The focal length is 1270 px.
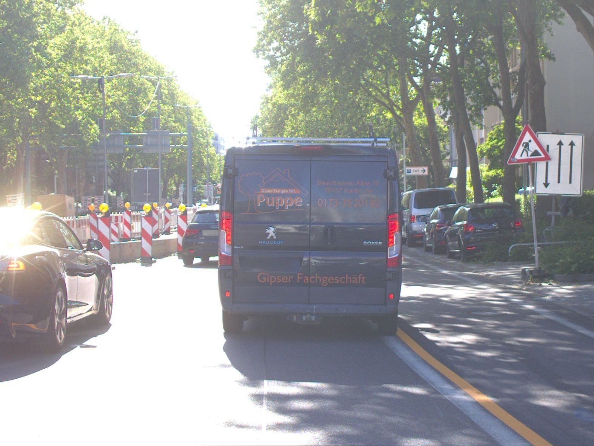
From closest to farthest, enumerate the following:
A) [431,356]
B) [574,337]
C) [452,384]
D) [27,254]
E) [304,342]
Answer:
[452,384]
[27,254]
[431,356]
[304,342]
[574,337]

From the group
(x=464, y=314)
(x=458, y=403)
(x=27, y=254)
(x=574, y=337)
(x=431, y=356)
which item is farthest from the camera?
(x=464, y=314)

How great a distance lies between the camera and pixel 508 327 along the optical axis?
16068 millimetres

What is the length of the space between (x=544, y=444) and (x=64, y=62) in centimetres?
6547

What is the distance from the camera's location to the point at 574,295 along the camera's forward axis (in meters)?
21.0

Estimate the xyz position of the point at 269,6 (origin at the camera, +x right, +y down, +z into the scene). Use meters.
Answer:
(-1.41, -11.10, 65.76)

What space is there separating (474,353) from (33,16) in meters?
51.5

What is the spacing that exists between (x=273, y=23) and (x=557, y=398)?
57.1 metres

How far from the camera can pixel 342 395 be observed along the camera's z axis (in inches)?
406

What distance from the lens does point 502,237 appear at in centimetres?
3151

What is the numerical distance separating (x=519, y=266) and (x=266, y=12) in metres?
41.6

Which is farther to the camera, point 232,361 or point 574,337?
point 574,337

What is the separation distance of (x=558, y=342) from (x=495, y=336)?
36.3 inches

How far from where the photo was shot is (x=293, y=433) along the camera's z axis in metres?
8.45

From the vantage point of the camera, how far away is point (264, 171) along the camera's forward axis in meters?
13.5

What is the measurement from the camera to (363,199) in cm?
1349

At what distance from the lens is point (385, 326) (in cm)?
1418

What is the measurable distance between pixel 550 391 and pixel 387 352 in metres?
2.81

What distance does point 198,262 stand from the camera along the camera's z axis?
30694mm

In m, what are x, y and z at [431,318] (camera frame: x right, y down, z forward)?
(1.82, 1.28, 17.26)

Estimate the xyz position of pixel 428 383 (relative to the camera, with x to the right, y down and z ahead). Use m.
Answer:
(1.14, 1.37, 10.97)

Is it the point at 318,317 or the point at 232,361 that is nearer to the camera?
the point at 232,361

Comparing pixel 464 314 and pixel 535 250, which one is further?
pixel 535 250
